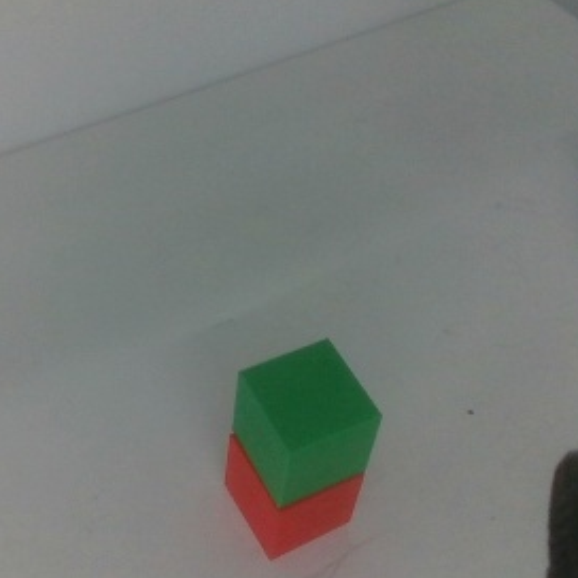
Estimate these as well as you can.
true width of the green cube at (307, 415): 2.6 in
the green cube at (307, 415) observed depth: 17.4 in
